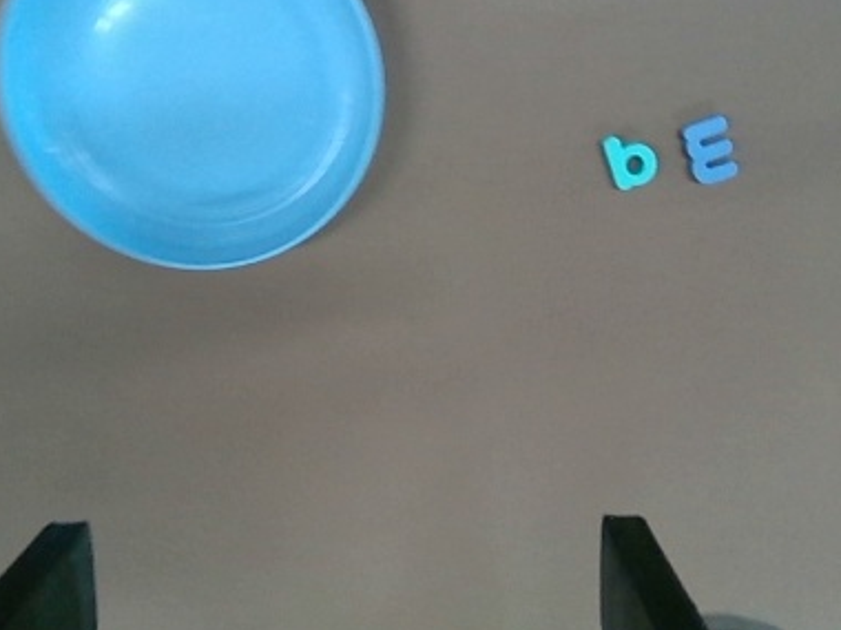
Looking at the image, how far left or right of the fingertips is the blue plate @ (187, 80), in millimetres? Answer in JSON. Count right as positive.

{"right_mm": -107}

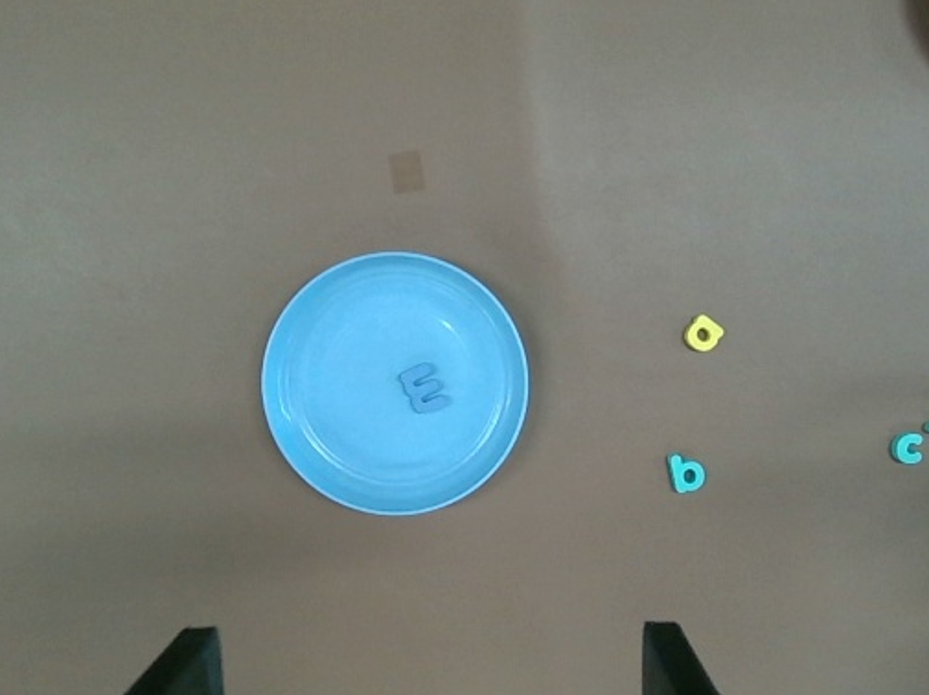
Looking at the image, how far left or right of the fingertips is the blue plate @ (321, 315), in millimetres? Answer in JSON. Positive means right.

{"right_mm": -110}

